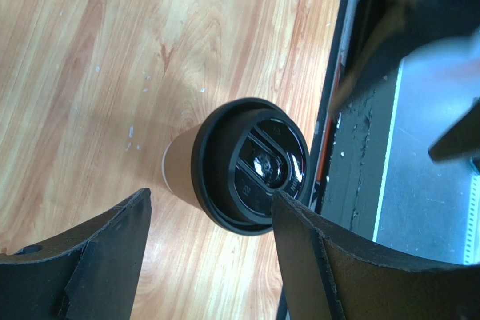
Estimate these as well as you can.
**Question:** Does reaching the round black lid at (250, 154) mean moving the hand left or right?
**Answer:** right

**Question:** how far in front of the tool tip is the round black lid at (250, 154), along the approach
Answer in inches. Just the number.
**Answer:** 1.2

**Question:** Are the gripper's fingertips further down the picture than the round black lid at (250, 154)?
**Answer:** yes

